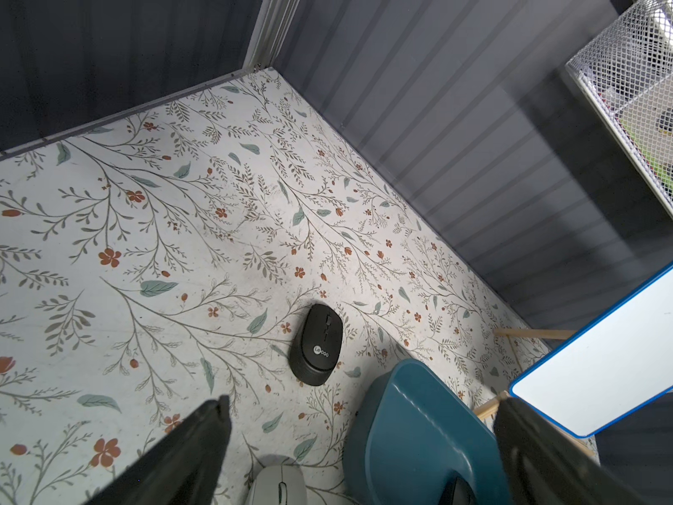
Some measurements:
> Relative to the camera, is point (169, 375) nearer than point (332, 410)?
Yes.
> Which lies at a shorter distance from the camera: point (624, 365) or point (43, 369)?
point (43, 369)
> how far away is point (170, 205) from the camera in this shot
Answer in m. Number only.
0.363
> Depth order question: does point (255, 267) come after point (187, 55) going away from the camera?
No.
